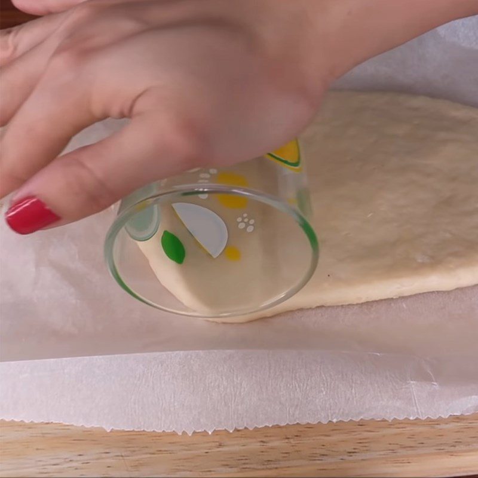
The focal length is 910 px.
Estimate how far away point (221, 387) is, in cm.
35.1
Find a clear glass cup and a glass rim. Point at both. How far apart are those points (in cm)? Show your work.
Clear glass cup: pixel (217, 238), depth ≈ 36.2 cm
Glass rim: pixel (211, 190), depth ≈ 30.8 cm
Difference across the image ≈ 1.6 cm
Depth difference = 36.2 - 30.8 = 5.4 cm
Total distance = √(difference across the image² + depth difference²) = √(1.6² + 5.4²) = 5.6 cm
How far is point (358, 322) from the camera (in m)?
0.382
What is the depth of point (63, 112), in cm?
29.0
